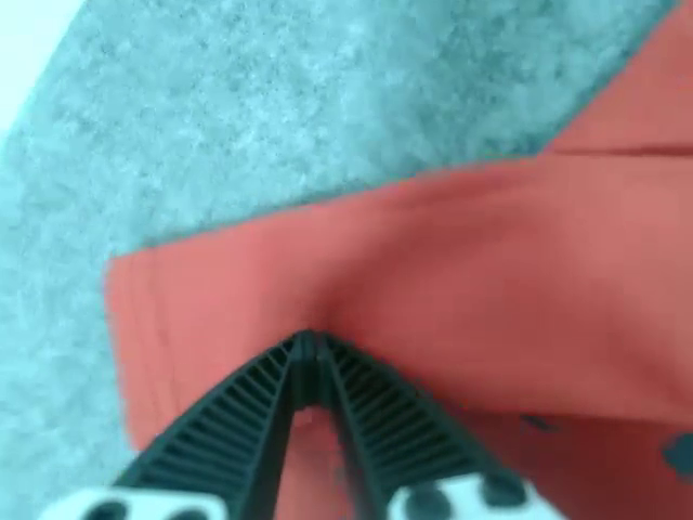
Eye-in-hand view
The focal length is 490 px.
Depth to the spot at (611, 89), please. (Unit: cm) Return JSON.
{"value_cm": 10.9}
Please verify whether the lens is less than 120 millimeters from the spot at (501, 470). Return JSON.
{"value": true}
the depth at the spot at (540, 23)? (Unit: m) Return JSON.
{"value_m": 0.116}
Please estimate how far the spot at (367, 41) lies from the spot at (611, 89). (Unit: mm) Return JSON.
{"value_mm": 63}
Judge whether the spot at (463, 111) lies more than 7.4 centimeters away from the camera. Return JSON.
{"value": true}
